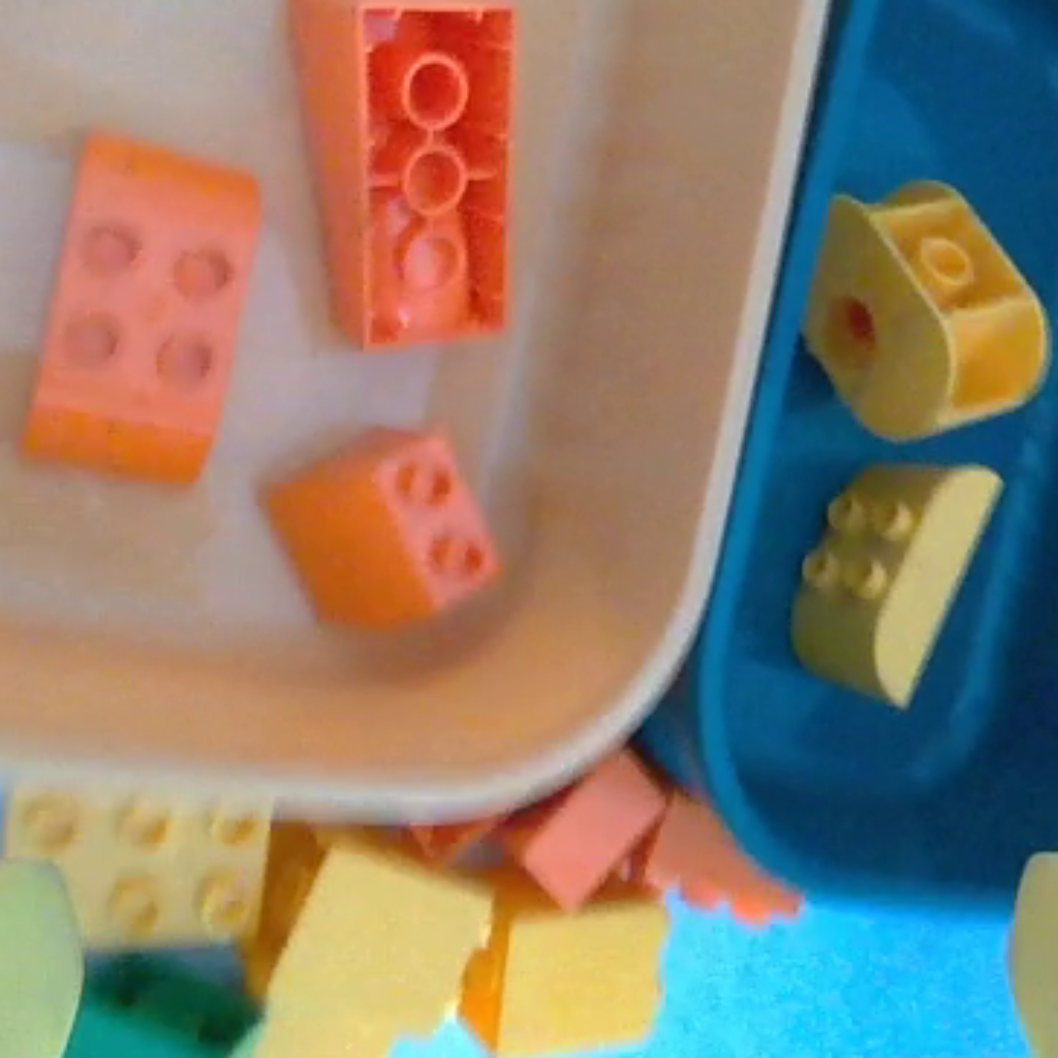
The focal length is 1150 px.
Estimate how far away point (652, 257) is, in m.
0.23
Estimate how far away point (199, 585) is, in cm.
22.6
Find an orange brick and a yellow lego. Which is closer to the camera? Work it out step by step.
Orange brick: at (385, 533), depth: about 21.5 cm
Yellow lego: at (882, 582), depth: about 27.5 cm
Compare the depths: 21.5 < 27.5
Closer to the camera: orange brick
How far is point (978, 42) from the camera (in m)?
0.31
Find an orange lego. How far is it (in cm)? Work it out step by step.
Position in the image: (164, 222)
Endpoints: (114, 468), (177, 154)
Size in the image = sqrt((177 - 114)^2 + (468 - 154)^2) = 320 px
Physical size: about 5.7 cm
Distance = focal length * physical size / size in the image = 1150 * 5.7 / 320 = 20.5 cm
